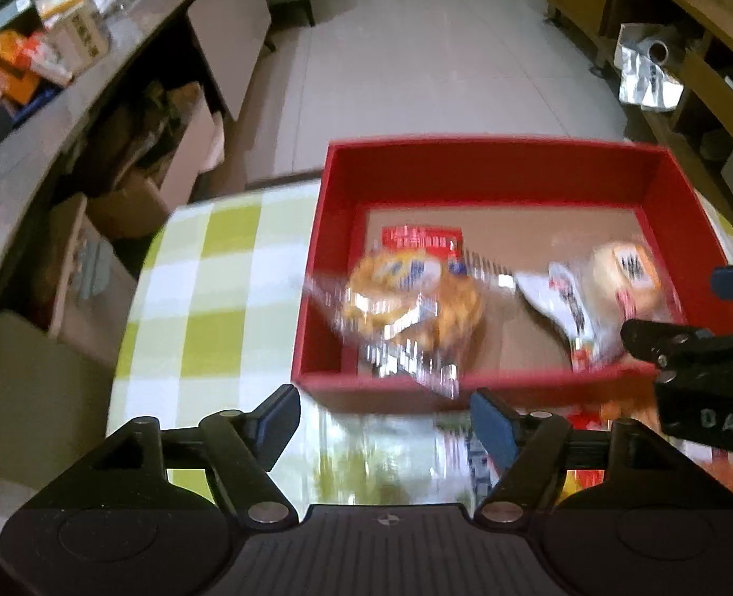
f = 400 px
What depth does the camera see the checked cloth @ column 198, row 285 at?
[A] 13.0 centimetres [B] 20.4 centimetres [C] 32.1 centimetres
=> C
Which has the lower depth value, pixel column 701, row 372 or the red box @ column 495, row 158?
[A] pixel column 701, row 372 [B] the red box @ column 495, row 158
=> A
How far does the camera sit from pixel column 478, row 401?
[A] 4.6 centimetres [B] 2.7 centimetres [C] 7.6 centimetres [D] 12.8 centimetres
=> D
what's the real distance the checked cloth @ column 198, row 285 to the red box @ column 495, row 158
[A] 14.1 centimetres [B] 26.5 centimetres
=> B
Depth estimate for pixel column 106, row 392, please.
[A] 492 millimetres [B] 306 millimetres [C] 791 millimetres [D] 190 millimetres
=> B
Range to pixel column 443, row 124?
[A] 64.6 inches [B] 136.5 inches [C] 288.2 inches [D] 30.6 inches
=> D
